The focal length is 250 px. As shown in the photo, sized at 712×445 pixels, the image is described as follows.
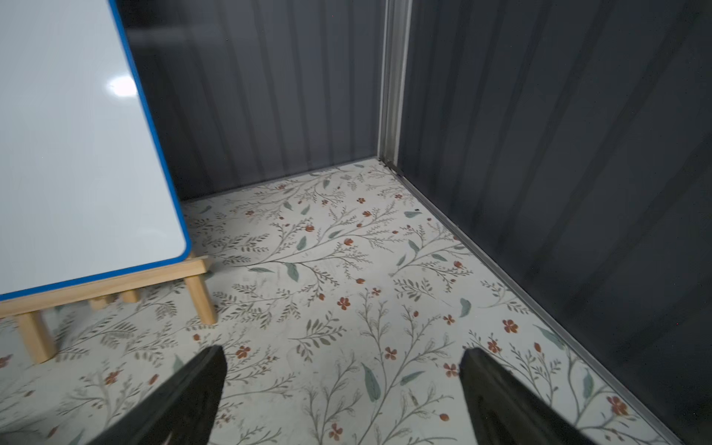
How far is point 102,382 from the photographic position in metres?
0.271

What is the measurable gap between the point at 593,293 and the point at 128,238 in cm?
49.5

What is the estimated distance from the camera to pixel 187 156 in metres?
0.484

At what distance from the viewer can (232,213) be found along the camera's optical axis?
1.634 ft

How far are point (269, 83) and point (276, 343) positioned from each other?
417 mm

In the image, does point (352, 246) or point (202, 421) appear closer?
point (202, 421)

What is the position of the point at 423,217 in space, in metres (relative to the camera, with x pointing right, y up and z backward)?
(0.146, 0.002, -0.471)

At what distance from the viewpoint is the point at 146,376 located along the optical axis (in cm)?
27.5

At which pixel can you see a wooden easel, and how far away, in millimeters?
[76, 147], 228 millimeters

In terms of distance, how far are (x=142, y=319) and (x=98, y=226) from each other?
0.143m

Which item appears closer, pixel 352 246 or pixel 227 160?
pixel 352 246

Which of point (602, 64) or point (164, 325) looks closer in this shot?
point (602, 64)

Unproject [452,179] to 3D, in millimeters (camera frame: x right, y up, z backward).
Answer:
(189, 64, -442)

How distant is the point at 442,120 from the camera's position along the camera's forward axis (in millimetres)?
436

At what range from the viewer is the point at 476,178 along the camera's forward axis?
392 millimetres

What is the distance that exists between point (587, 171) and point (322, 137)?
44.8cm

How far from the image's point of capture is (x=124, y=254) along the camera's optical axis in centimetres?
25.4

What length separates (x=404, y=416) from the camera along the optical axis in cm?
24.1
